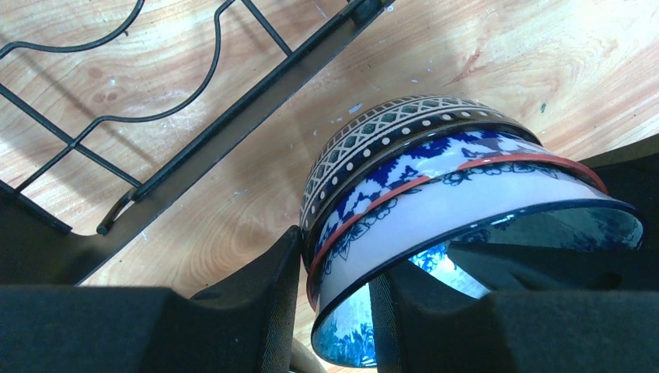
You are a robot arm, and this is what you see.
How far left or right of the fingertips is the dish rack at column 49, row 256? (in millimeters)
Roughly 110 mm to the left for the dish rack at column 49, row 256.
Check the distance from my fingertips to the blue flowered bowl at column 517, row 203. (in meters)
Estimated at 0.081 m.
